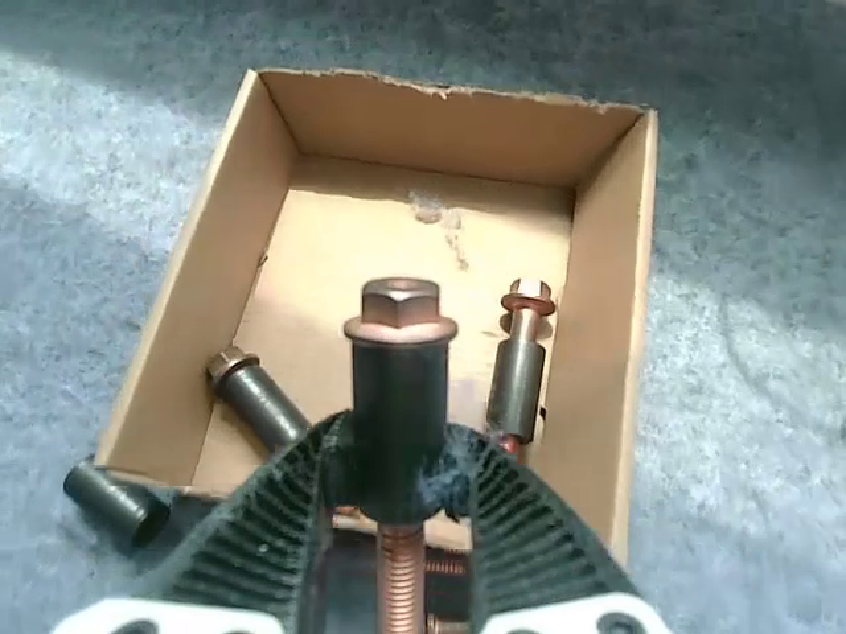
[request] Rotating the picture 90 degrees counterclockwise, which would sit farther right, the copper bolt located at (401,555) or the dark cylindrical metal sleeve located at (518,366)?
[a] the dark cylindrical metal sleeve [b] the copper bolt
[reply] b
[request] Making a collage where they overlap and the real depth order is kept, which of the copper bolt located at (401,555) or the dark cylindrical metal sleeve located at (518,366) goes behind?
[a] the copper bolt [b] the dark cylindrical metal sleeve
[reply] b
[request] If y grows downward from the top of the photo, does the dark cylindrical metal sleeve located at (518,366) have a smaller y than the copper bolt located at (401,555)?
[a] yes [b] no
[reply] a
